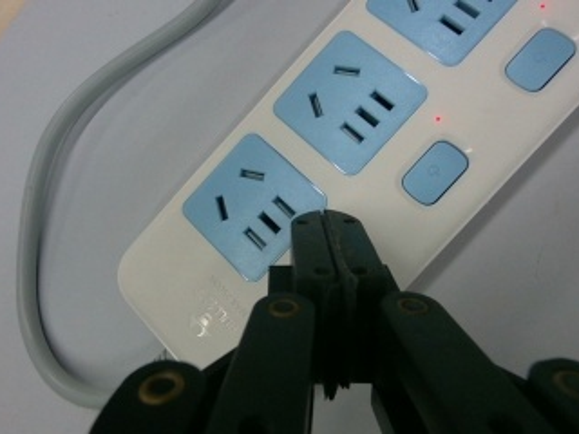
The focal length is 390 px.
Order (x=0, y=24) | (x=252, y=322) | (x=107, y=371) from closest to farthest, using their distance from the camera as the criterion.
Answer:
(x=252, y=322)
(x=107, y=371)
(x=0, y=24)

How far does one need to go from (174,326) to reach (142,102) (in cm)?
9.9

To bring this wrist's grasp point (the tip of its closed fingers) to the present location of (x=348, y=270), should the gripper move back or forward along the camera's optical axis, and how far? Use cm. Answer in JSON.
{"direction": "back", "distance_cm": 3.8}

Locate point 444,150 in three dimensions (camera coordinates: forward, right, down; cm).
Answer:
(10.9, 4.3, -1.8)

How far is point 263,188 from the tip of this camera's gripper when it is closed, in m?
0.025

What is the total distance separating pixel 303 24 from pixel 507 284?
12.3cm

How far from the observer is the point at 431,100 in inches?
4.39

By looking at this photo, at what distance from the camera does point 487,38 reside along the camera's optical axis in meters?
0.111

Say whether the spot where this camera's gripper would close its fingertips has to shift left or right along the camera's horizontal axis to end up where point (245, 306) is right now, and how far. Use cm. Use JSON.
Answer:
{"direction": "left", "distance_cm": 2.3}

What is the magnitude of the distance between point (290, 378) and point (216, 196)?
77 mm

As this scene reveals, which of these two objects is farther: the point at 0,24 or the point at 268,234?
the point at 0,24

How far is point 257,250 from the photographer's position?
0.382 ft

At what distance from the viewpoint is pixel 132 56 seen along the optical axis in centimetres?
16.4

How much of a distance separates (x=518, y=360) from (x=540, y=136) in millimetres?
71

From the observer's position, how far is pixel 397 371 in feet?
0.210

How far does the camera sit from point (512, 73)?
0.354 ft

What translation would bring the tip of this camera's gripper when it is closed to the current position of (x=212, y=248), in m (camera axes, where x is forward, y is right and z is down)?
(0.006, -0.033, 0.002)

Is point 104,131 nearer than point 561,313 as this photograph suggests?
No

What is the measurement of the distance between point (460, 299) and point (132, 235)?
0.126 meters

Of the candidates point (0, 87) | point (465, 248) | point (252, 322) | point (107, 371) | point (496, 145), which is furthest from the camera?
point (0, 87)

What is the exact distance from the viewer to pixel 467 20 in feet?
0.368

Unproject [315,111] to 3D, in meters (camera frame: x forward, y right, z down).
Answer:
(0.118, 0.008, -0.032)

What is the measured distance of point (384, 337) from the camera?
0.229 ft

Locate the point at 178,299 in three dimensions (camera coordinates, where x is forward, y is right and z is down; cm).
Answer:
(12.0, -3.4, 2.5)

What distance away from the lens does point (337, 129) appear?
0.380 ft

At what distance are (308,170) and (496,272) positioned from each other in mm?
72

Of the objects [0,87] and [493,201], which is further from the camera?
[0,87]
